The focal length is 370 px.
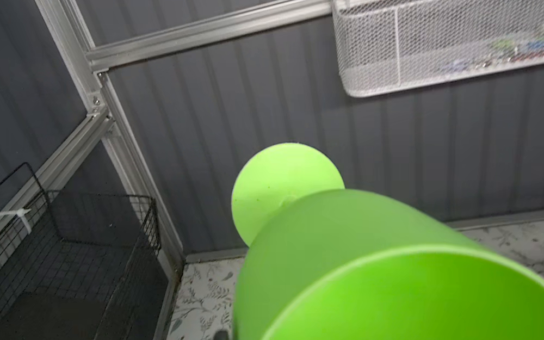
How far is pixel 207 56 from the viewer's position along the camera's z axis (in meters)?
0.613

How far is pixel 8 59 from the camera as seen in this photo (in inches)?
18.12

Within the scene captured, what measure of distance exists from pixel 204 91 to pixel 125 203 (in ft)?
0.881

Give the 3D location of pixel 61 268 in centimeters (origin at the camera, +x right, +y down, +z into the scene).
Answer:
(-29.6, 12.8, 49.5)

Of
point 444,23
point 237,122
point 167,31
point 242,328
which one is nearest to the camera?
point 242,328

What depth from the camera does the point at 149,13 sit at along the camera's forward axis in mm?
575

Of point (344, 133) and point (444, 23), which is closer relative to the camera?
point (444, 23)

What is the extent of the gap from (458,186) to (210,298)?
20.92 inches

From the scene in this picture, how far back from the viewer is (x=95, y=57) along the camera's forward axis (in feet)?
1.954

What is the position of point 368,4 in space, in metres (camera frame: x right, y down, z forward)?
(0.128, -0.214, 0.503)

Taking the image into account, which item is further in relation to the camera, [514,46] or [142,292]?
[142,292]

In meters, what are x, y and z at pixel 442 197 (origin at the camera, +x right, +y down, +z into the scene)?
(0.334, 0.047, 0.776)

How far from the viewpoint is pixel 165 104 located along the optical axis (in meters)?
0.666

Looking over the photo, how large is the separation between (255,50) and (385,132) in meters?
0.277

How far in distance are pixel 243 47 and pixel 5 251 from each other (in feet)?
1.424

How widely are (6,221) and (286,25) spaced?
18.53 inches

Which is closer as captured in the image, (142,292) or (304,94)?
(304,94)

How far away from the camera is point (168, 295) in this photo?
0.796m

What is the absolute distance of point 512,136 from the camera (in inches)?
27.31

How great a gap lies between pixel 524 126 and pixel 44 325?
77.7cm

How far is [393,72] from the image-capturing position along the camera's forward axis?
1.622 feet

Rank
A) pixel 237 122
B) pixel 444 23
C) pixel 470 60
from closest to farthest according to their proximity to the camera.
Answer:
pixel 444 23
pixel 470 60
pixel 237 122

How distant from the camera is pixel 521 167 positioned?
73.1cm
